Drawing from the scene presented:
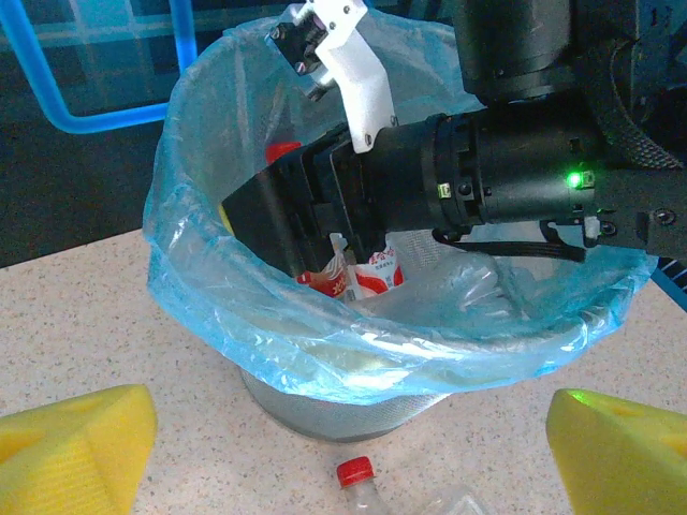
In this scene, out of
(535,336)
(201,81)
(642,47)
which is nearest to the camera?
(642,47)

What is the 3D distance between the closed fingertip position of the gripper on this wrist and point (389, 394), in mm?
90

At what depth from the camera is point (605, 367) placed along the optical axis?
495 millimetres

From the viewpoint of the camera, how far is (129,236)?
0.486 meters

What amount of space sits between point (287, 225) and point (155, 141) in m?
0.282

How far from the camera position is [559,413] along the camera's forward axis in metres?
0.088

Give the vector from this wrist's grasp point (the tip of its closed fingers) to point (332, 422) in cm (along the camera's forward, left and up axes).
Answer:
(23.4, 1.0, -9.5)

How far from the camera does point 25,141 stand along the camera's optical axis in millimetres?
355

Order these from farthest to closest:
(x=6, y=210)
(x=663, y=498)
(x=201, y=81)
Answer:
(x=6, y=210) → (x=201, y=81) → (x=663, y=498)

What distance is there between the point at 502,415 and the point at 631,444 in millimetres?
416

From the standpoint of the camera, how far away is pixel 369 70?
202 mm

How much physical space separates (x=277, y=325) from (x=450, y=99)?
23.0 cm

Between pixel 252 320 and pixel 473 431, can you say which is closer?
pixel 252 320

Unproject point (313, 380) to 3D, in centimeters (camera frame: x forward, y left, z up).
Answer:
(17.2, 1.2, -5.1)

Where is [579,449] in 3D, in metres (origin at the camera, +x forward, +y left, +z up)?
(0.081, -0.046, -0.038)

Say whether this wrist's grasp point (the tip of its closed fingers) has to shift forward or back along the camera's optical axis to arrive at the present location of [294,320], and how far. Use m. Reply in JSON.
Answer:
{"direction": "forward", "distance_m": 0.065}

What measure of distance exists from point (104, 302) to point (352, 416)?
0.293 meters

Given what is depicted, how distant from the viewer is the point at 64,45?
0.317m

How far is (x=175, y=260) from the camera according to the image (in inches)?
6.64

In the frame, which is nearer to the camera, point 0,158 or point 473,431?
point 0,158

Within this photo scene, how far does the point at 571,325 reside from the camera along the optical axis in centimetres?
17.1

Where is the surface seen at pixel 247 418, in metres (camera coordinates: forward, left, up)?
(0.394, 0.091, -0.153)

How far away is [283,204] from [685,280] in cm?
65.4

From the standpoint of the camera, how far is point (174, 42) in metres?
0.357

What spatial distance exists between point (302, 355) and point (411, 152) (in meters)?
0.101

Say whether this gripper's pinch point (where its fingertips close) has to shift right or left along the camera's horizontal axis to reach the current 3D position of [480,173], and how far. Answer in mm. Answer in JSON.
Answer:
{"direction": "right", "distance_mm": 56}

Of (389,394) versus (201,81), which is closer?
(389,394)
